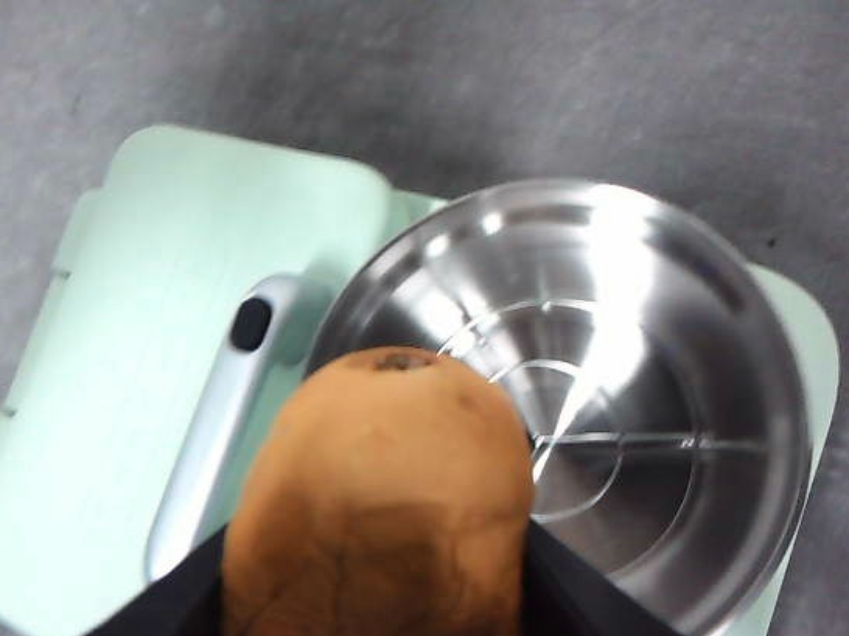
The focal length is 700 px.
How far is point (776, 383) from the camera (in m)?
0.190
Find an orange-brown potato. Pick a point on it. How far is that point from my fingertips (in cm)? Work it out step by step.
Where the fingertips would meet: at (378, 539), depth: about 12.3 cm
Orange-brown potato: at (372, 559), depth: about 8.6 cm
Ahead = object depth - fingertip depth = 8.6 - 12.3 = -3.7 cm
Right of the fingertips: about -0.1 cm
Down from the fingertips: about -0.7 cm
Total distance = sqrt(ahead^2 + right^2 + down^2) = sqrt((-3.7)^2 + (-0.1)^2 + (-0.7)^2) = 3.8 cm
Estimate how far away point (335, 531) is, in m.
0.086
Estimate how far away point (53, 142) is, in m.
0.505
